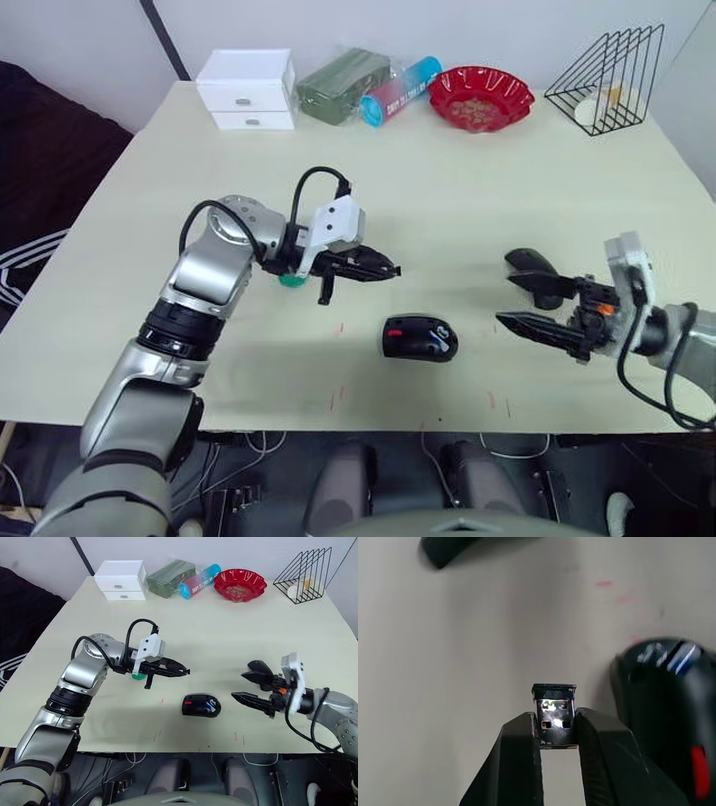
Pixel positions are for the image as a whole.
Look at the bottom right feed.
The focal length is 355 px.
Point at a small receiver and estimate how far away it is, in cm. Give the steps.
Position in the image: (556, 709)
Opposite edges: (553, 684), (553, 746)
Apparent size = 746 − 684 = 62 px
Physical size ≈ 1.8 cm
Depth = focal length × physical size / apparent size = 355 × 1.8 / 62 = 10.3 cm
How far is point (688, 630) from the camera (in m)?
0.226
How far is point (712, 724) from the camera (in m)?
0.164
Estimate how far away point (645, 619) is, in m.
0.235
